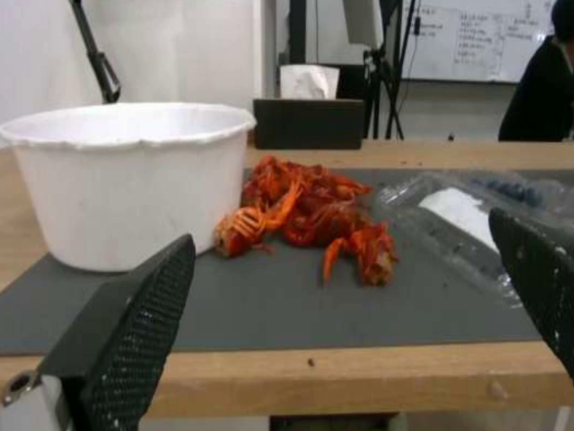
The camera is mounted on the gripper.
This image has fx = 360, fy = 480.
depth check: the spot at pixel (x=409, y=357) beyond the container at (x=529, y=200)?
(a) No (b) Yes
a
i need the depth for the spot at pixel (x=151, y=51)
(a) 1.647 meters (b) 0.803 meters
b
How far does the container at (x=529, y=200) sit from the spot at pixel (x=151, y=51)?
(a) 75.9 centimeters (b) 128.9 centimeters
a
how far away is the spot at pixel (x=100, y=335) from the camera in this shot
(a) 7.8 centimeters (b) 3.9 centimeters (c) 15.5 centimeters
a
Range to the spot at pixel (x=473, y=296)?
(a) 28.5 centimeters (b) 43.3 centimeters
a
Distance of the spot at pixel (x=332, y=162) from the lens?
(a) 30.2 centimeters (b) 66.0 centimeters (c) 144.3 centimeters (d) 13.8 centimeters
b
